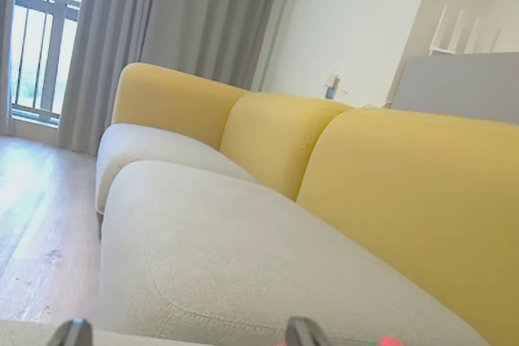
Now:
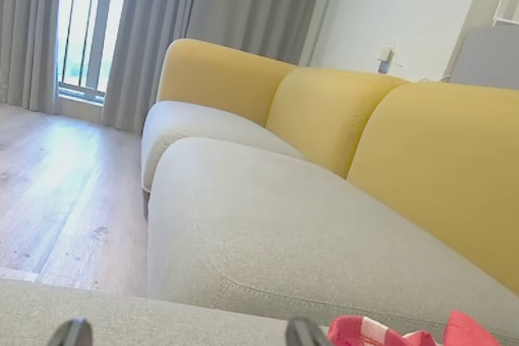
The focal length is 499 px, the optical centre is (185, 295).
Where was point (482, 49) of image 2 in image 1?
[421, 77]
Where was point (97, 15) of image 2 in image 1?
[50, 38]
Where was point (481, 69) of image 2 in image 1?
[420, 96]
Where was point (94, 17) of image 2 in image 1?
[47, 40]
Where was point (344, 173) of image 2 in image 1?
[294, 196]
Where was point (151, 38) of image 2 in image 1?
[105, 61]
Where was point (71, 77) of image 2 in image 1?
[25, 99]
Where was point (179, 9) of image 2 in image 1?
[133, 34]
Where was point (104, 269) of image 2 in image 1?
[56, 293]
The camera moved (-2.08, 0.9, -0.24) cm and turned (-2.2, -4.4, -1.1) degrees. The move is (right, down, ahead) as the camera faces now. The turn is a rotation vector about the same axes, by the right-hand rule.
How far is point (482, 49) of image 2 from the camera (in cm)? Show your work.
In image 1: (421, 77)
Lens distortion: too large to triangulate
Depth by eye ≈ 156.3 cm
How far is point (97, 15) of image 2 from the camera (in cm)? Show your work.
In image 1: (50, 38)
Lens distortion: small
With the camera's turn undone = (50, 38) rotated by (2.2, 4.4, 1.1) degrees = (93, 16)
Disparity in x = 93 − 97 = -4 px, too small to triangulate
Depth by eye ≈ 337.8 cm
